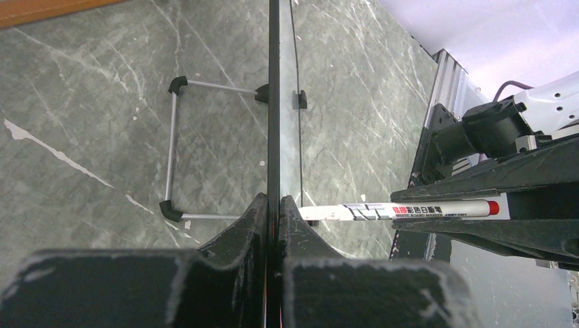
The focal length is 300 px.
Along the camera's viewing axis, the board at [274, 102] is 5.6 in out.
Point [159, 133] has a depth from the camera of 12.1 in.
From the lens, point [275, 167] is about 5.2 in away.
Of point [74, 232] and point [186, 148], the shallower in depth is point [74, 232].
Point [76, 235] is at a depth of 9.7 in.
